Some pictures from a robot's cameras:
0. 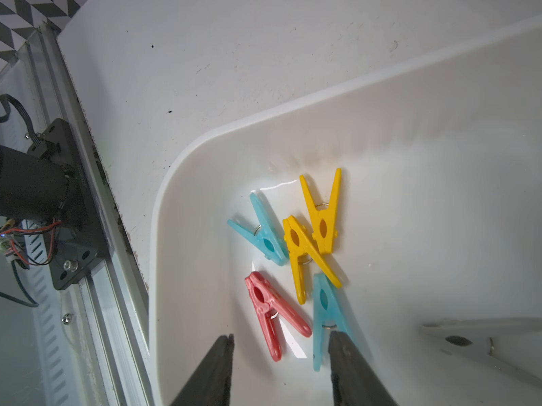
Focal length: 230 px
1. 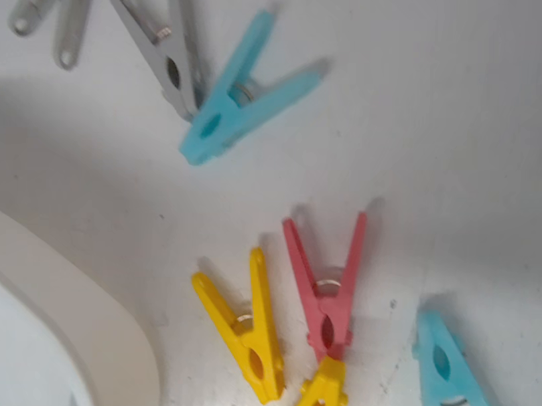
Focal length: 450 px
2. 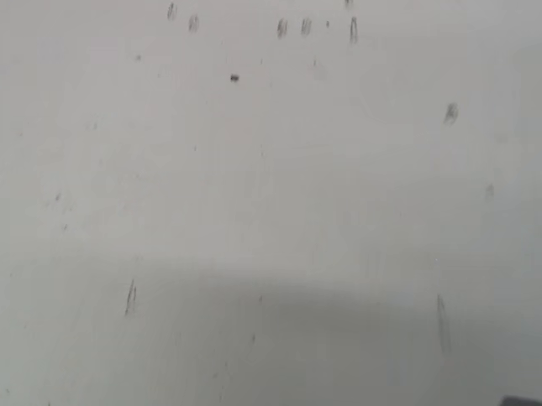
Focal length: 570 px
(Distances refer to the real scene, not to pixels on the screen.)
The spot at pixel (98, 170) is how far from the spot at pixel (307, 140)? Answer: roughly 3.1 inches
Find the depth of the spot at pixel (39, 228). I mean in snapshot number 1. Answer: roughly 7.6 inches
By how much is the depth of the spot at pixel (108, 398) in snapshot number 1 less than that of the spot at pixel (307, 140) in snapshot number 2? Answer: 3.4 inches
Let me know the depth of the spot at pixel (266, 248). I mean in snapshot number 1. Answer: roughly 7.0 inches
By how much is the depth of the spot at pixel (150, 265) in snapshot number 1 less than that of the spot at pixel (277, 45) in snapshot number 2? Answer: 2.2 inches
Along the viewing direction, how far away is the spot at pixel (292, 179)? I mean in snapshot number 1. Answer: roughly 6.9 inches
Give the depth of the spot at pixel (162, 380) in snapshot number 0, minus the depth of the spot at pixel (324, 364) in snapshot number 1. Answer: -2.1 inches
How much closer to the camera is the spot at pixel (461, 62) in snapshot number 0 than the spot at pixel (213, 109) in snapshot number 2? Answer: 4.6 inches
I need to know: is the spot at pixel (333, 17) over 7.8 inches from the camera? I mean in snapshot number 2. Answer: yes
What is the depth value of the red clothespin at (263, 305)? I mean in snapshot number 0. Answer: roughly 6.2 inches
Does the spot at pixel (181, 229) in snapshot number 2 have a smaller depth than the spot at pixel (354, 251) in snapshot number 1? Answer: no
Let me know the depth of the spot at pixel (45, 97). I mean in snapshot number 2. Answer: roughly 8.6 inches
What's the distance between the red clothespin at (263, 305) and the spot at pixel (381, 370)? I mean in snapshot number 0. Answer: roughly 3.1 inches
